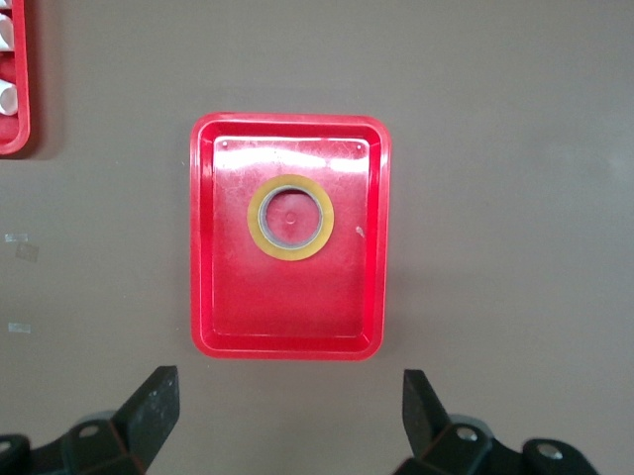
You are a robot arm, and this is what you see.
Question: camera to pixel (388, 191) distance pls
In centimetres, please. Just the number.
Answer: 51.9

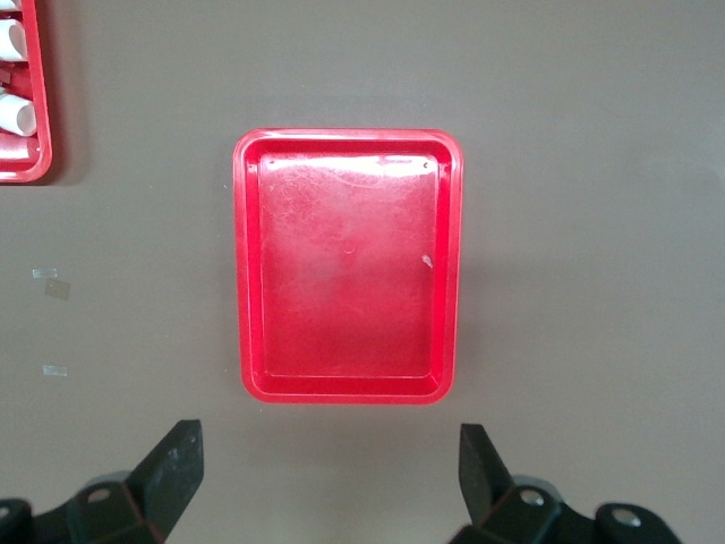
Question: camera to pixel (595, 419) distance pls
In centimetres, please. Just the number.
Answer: 58.3

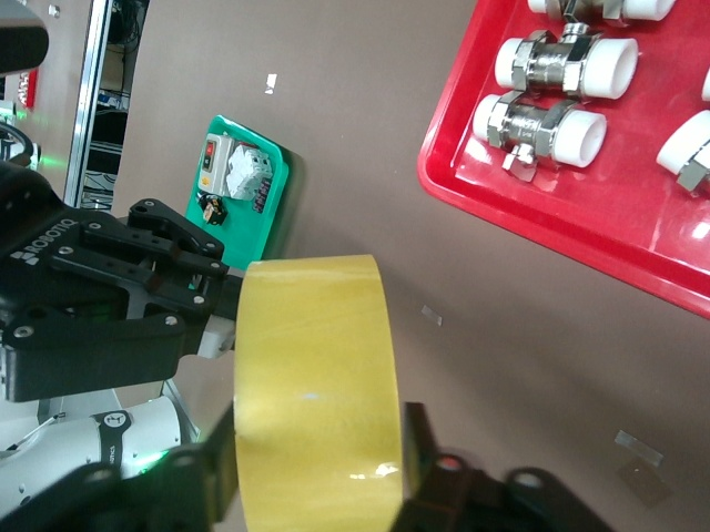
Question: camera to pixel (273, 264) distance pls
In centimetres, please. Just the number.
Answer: 16.7

